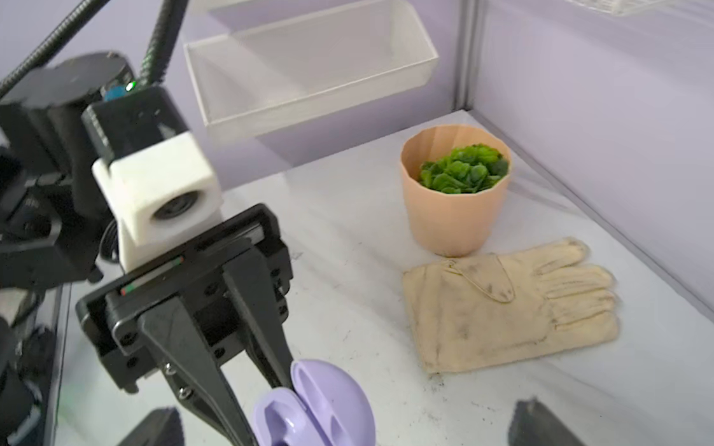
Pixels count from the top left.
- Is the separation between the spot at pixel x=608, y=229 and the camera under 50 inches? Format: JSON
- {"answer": true}
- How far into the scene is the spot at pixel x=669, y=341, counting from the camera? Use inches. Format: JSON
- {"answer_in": 19.4}
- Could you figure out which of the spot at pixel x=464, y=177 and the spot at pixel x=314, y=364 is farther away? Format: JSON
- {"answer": "spot at pixel x=464, y=177"}
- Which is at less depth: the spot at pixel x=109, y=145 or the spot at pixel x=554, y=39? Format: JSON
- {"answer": "spot at pixel x=109, y=145"}
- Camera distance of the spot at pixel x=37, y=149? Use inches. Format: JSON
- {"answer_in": 8.8}
